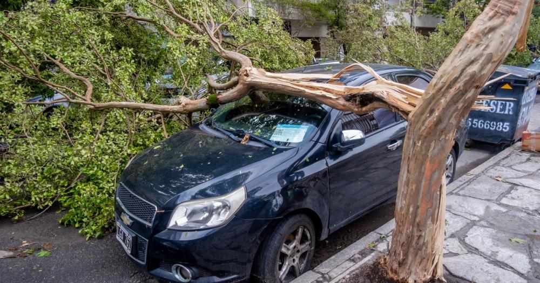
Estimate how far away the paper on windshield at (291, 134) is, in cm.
348.6
